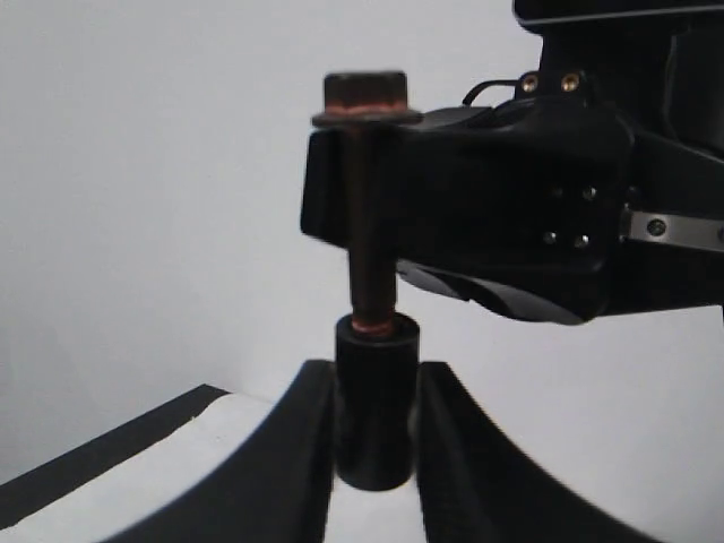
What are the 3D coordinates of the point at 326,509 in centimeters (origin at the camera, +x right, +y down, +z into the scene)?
(-0.7, 5.2, 11.1)

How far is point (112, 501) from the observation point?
58.4 centimetres

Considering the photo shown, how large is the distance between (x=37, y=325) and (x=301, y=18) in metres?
0.69

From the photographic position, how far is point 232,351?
0.81 meters

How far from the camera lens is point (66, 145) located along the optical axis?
2.739 ft

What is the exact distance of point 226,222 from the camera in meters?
0.76

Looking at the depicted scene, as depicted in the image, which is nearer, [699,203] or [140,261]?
[699,203]

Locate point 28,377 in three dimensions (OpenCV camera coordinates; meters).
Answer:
(-0.587, 0.229, 0.992)

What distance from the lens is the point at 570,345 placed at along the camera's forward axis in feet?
2.05

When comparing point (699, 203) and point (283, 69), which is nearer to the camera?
point (699, 203)

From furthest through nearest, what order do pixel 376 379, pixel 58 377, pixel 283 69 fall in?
1. pixel 58 377
2. pixel 283 69
3. pixel 376 379

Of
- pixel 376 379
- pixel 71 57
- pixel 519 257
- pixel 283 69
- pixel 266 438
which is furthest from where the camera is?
pixel 71 57

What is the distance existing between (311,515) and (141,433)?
0.70 m

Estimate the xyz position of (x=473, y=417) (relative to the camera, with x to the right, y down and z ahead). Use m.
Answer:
(0.018, 0.028, 0.092)

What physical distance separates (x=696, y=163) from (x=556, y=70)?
2.07 inches

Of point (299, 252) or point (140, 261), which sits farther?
point (140, 261)

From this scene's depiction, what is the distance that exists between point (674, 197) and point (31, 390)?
3.662 ft

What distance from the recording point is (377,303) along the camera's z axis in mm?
111

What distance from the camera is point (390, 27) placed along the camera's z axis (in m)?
0.61

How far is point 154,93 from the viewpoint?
0.76m

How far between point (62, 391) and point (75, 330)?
0.13m

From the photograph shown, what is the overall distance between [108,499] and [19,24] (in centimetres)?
66.9

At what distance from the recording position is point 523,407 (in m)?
0.66
